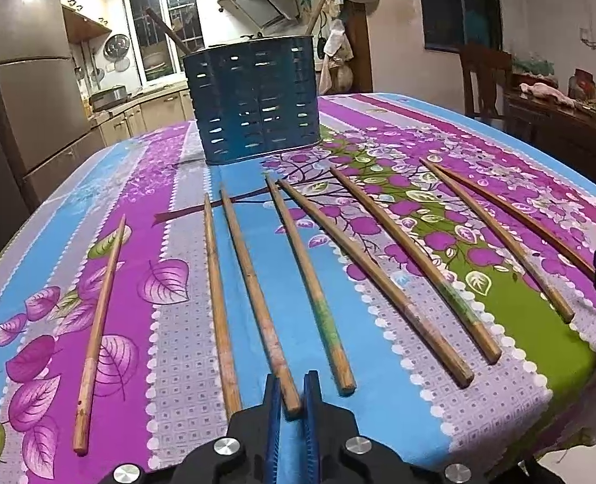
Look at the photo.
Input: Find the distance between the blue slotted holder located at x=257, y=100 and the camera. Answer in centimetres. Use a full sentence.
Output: The blue slotted holder located at x=257, y=100 sits 35.1 centimetres from the camera.
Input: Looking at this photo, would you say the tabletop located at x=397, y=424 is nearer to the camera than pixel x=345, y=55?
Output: yes
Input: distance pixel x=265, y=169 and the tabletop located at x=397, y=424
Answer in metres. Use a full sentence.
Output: The actual distance between pixel x=265, y=169 and the tabletop located at x=397, y=424 is close to 0.287 metres.
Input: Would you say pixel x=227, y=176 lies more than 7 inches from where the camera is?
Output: yes
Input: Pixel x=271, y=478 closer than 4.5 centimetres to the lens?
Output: no
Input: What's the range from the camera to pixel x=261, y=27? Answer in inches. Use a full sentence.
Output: The estimated depth of pixel x=261, y=27 from the camera is 95.8 inches.
